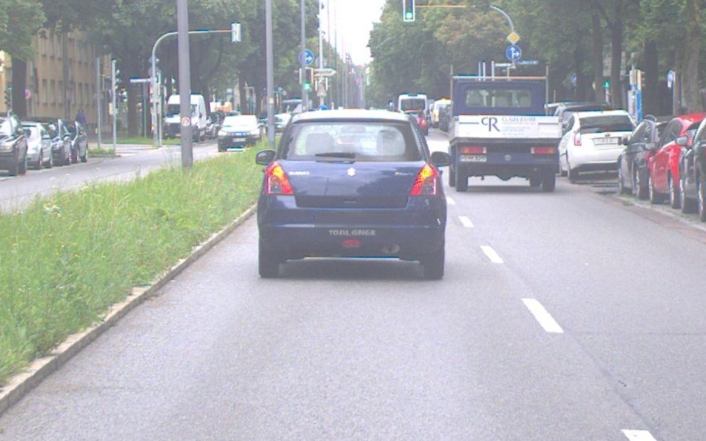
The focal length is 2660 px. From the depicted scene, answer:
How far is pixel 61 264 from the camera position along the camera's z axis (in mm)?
17178

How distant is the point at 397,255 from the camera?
23.3 m

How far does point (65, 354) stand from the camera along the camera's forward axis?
15.1 metres

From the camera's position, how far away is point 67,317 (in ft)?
49.5

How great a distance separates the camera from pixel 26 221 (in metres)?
20.7

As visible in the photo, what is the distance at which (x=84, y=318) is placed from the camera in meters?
15.2

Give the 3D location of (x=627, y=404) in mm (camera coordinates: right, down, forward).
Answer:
(1457, 967, 14110)

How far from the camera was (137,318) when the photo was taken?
59.0ft

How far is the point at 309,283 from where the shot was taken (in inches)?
913

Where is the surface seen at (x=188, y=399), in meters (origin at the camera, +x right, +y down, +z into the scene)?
(-0.87, 0.94, 14.12)

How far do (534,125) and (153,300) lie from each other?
1162 inches

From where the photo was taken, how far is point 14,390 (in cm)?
1336

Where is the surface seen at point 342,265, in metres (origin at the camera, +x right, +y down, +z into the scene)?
(-0.09, 0.39, 23.20)

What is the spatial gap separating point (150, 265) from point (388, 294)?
2185 millimetres
